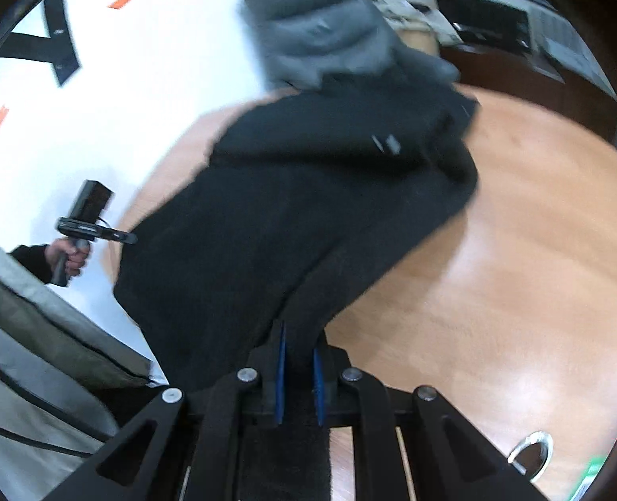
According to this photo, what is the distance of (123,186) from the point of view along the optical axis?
2.336ft

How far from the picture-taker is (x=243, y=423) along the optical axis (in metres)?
0.061

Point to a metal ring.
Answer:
(531, 453)

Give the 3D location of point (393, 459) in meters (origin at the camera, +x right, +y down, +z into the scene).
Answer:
(0.022, 0.051, 0.041)

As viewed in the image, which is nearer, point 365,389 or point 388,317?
point 365,389

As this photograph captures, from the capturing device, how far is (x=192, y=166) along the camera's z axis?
0.674 metres

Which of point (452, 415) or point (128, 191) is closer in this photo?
point (452, 415)

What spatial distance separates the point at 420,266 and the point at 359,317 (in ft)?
0.312

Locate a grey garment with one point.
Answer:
(328, 36)

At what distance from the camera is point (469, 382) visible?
188 mm

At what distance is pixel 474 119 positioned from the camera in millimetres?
324

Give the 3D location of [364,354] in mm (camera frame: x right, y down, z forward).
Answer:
(64, 116, 253)

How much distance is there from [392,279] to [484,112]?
0.386 m

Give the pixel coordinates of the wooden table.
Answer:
[504,271]

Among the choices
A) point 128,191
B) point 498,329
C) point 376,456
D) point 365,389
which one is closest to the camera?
point 376,456

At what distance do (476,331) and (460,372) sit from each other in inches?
1.85

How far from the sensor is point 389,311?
265 mm

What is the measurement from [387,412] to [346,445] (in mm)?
228

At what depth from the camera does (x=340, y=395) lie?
7.4cm

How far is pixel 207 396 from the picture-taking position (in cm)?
6.8
